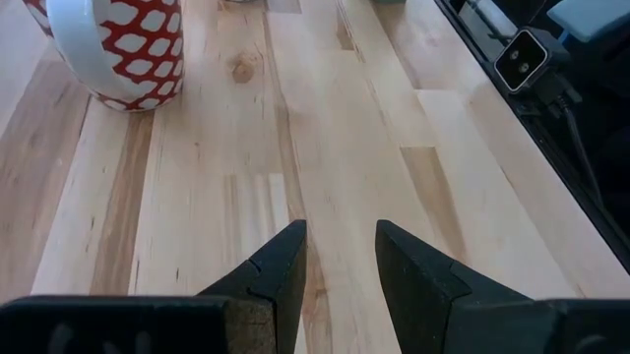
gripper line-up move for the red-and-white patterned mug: left 0.119m / up 0.070m
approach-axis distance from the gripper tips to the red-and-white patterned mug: 0.089m
